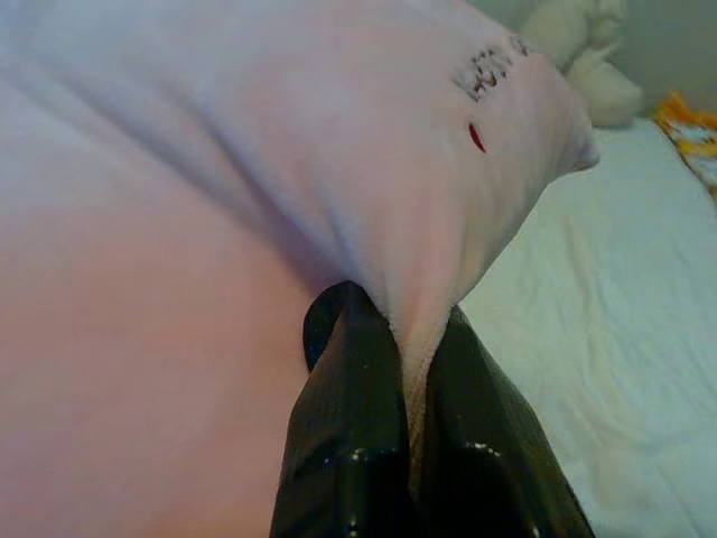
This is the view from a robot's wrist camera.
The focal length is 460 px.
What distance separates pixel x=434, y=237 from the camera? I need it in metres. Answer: 0.082
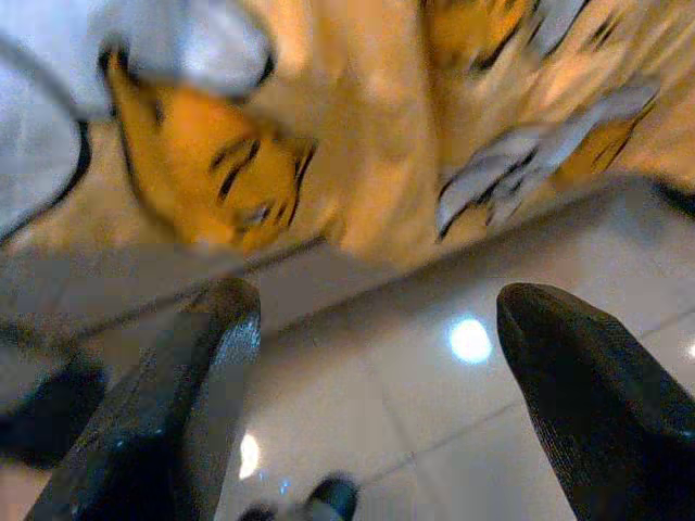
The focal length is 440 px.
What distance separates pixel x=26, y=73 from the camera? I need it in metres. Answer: 0.215
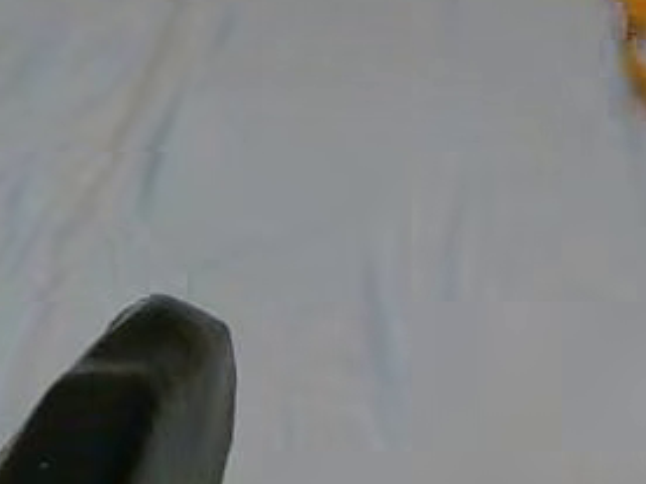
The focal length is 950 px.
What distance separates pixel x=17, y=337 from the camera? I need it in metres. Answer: 0.333
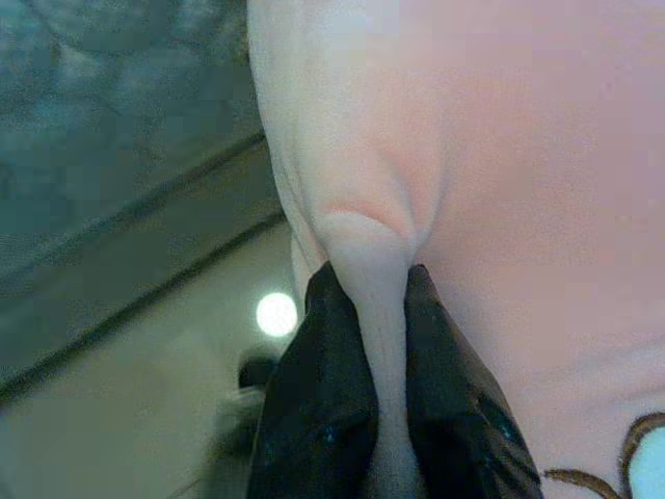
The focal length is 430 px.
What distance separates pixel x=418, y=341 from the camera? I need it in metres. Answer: 0.067
